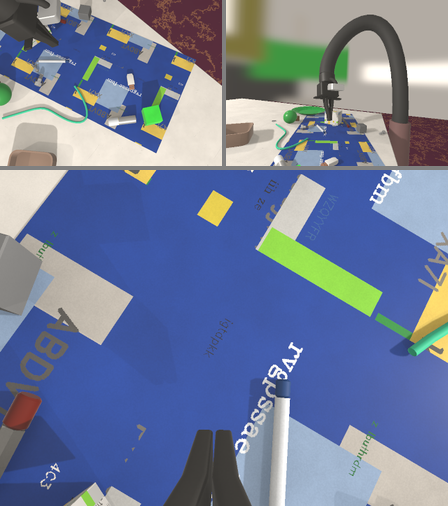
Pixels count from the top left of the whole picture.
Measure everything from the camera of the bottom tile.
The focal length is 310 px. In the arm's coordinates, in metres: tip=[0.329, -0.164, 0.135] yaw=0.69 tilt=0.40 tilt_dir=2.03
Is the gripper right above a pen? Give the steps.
Pen: at (280, 443)
Going straight down, the gripper lands at: (210, 438)
Gap right in the image ≈ 0.032 m
Gap up in the image ≈ -0.002 m
Image right, in the arm's axes = (cos(yaw), sin(yaw)) = (cos(0.69), sin(0.69)) = (0.771, 0.637)
Image up, in the arm's axes = (-sin(yaw), cos(yaw)) = (-0.637, 0.771)
Move = gap right × image right + gap up × image up = 0.032 × (0.771, 0.637) + (-0.002) × (-0.637, 0.771) = (0.026, 0.019) m
Goal = tip + move = (0.329, -0.164) + (0.026, 0.019) = (0.355, -0.145) m
Length of the move = √(0.026² + 0.019²) = 0.032 m
Lined up (within 0.02 m)? 0.032 ≥ 0.02, so no
